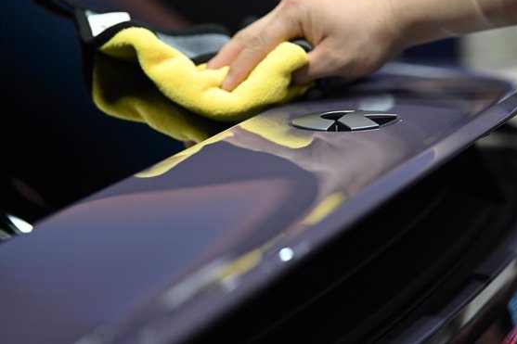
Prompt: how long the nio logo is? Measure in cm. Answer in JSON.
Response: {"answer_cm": 8.6}

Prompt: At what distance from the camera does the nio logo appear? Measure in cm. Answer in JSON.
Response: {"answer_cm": 90.9}

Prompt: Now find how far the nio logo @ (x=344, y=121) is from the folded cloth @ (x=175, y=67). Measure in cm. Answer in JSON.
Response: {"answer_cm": 17.1}

